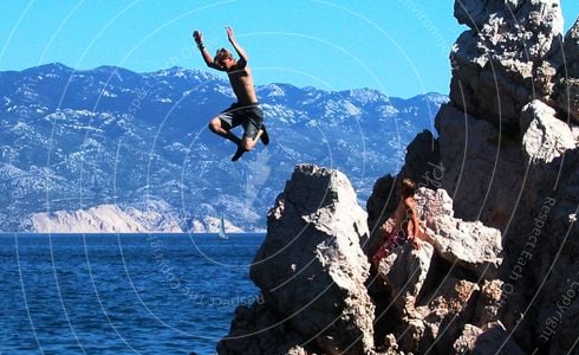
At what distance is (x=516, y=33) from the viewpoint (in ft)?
142

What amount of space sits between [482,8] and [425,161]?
5.52m

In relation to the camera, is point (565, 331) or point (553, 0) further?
point (553, 0)

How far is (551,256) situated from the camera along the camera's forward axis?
39223 millimetres

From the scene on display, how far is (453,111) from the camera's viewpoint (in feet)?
144

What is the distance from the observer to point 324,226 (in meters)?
38.5

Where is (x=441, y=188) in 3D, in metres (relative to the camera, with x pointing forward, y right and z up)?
(40.67, 4.71, -0.35)

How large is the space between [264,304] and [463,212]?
7286 millimetres

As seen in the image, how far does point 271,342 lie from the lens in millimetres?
39188

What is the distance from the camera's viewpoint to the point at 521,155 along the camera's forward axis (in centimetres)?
4152

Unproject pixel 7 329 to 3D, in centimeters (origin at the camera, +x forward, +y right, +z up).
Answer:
(7601, -1652, -890)

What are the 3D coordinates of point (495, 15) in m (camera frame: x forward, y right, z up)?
(44.01, 6.88, 5.38)

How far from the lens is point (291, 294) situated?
3862 cm

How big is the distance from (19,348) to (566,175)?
3516cm

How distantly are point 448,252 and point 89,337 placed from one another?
3548cm

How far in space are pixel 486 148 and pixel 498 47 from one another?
11.0 ft

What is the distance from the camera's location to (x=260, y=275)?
39.7m

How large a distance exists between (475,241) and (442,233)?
1.04m

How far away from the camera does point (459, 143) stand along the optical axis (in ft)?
141
